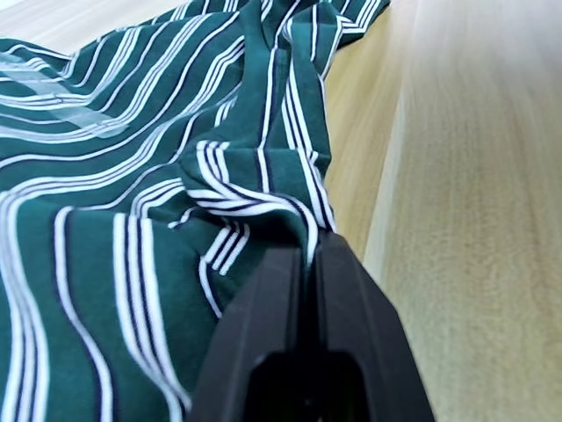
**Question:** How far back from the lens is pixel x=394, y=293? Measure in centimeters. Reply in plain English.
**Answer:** I'd say 9.3 centimetres.

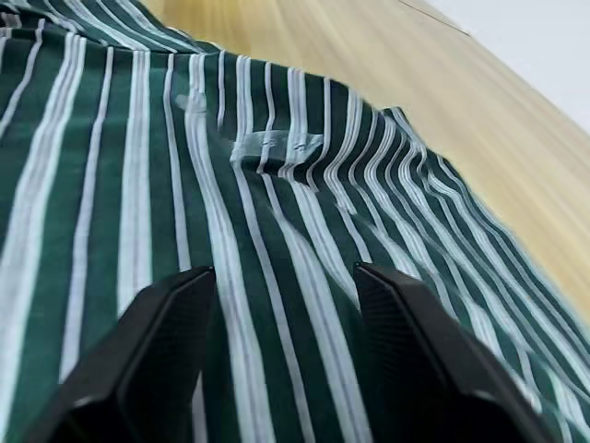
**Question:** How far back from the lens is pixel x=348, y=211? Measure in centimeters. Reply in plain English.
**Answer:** I'd say 16.6 centimetres.

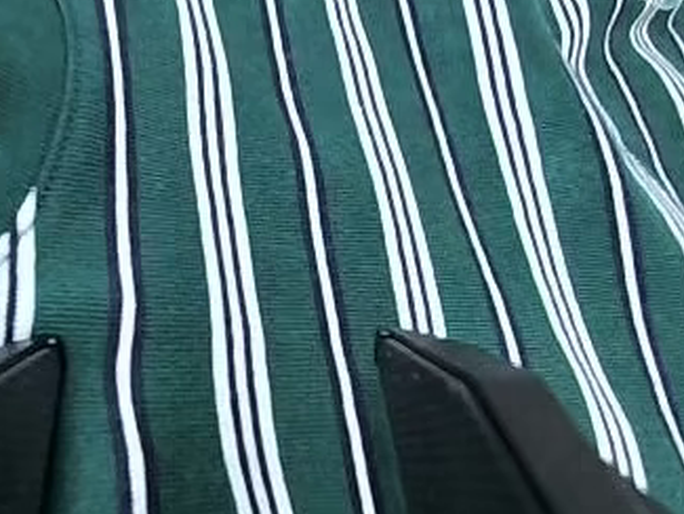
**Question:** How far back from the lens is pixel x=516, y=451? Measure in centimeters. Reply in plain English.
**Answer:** I'd say 6.7 centimetres.

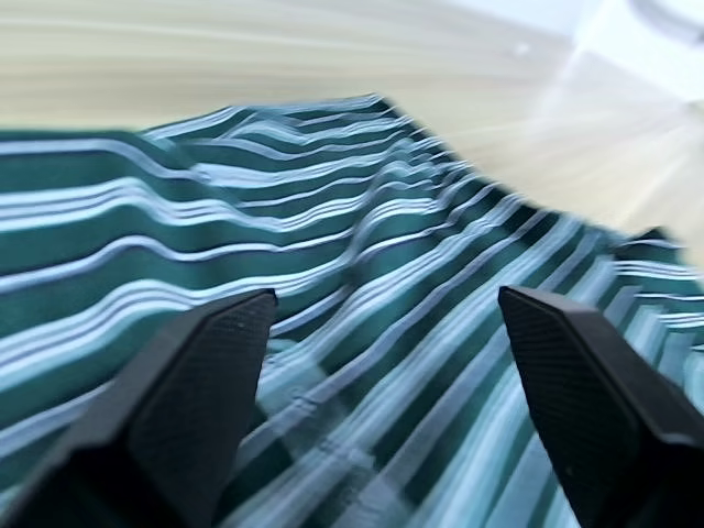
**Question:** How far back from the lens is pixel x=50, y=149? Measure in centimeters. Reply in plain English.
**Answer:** I'd say 14.7 centimetres.

